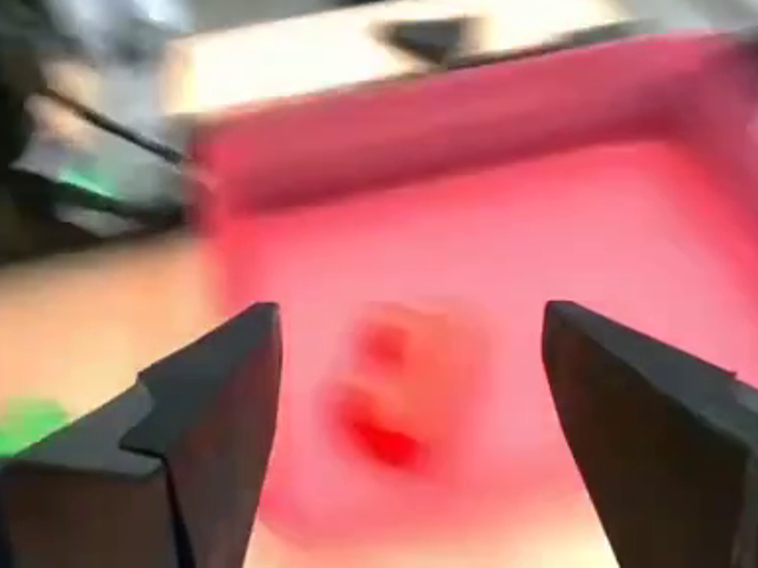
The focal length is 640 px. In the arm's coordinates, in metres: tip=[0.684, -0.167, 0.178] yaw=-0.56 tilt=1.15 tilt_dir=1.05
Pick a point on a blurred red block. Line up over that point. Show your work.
Blurred red block: at (393, 382)
Going straight down, the gripper lands: below the image
Error right in the image ~ -0.006 m
Error up in the image ~ 0.065 m
Image right, in the arm's axes = (cos(yaw), sin(yaw)) = (cos(-0.56), sin(-0.56)) = (0.847, -0.531)
Image up, in the arm's axes = (-sin(yaw), cos(yaw)) = (0.531, 0.847)
Move = error right * image right + error up * image up = -0.006 * (0.847, -0.531) + 0.065 * (0.531, 0.847) = (0.029, 0.058) m
New position = tip + move = (0.684, -0.167) + (0.029, 0.058) = (0.713, -0.109) m
Length of the move = sqrt(0.029**2 + 0.058**2) = 0.065 m
Lined up to begin with (within 0.02 m)? 0.065 >= 0.02, so no
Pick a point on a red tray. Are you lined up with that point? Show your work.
Red tray: at (707, 234)
Going straight down, the gripper lands: below the image
Error right in the image ~ 0.150 m
Error up in the image ~ 0.150 m
Image right, in the arm's axes = (cos(yaw), sin(yaw)) = (cos(-0.56), sin(-0.56)) = (0.847, -0.531)
Image up, in the arm's axes = (-sin(yaw), cos(yaw)) = (0.531, 0.847)
Move = error right * image right + error up * image up = 0.150 * (0.847, -0.531) + 0.150 * (0.531, 0.847) = (0.207, 0.047) m
New position = tip + move = (0.684, -0.167) + (0.207, 0.047) = (0.891, -0.120) m
Length of the move = sqrt(0.207**2 + 0.047**2) = 0.212 m
Lined up (within 0.02 m)? 0.212 >= 0.02, so no
